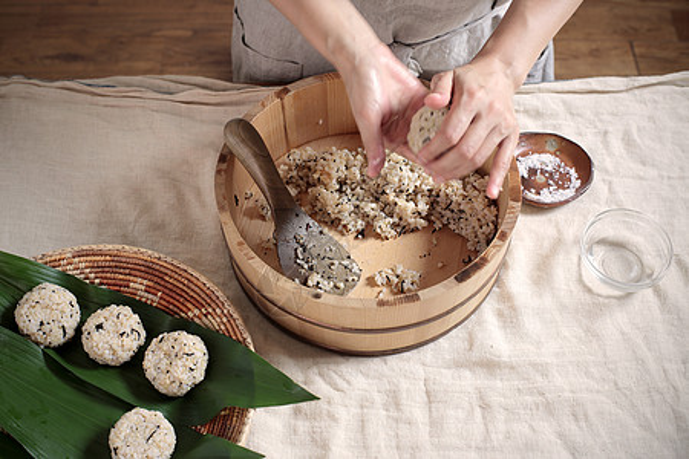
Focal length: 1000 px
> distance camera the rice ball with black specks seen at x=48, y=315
About 98.0 centimeters.
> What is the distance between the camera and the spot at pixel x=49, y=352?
About 98.1 centimeters.
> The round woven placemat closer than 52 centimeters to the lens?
No.
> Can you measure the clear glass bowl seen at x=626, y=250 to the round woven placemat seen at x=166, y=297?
About 52.1 centimeters.
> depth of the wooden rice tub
About 110.0 centimeters.
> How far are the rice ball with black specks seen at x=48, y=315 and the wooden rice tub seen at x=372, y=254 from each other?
About 34.9 centimeters.
